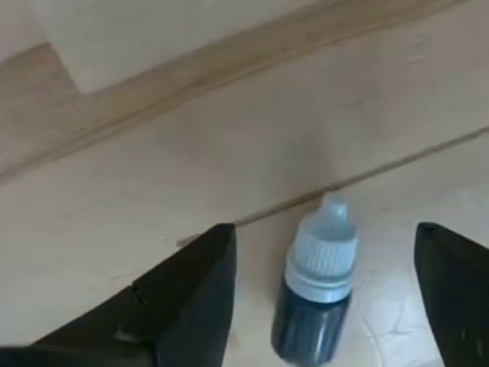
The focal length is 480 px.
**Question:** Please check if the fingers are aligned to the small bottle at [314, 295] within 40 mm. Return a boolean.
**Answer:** True

